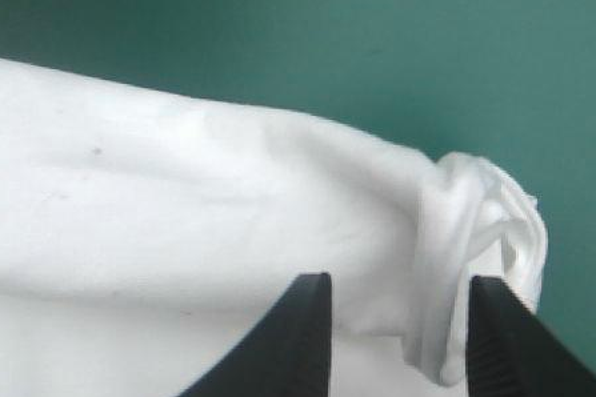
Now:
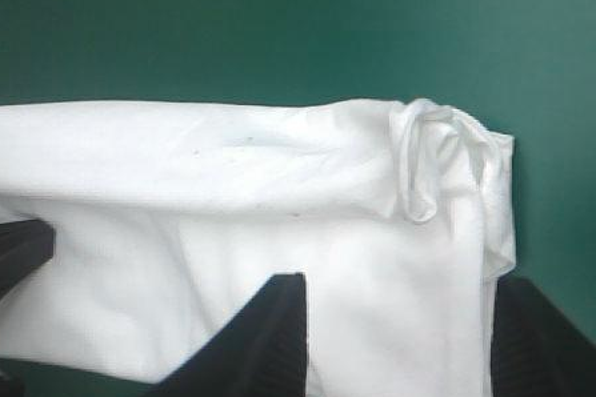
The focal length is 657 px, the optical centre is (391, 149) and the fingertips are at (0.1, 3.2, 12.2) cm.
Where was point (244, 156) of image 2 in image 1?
[90, 191]
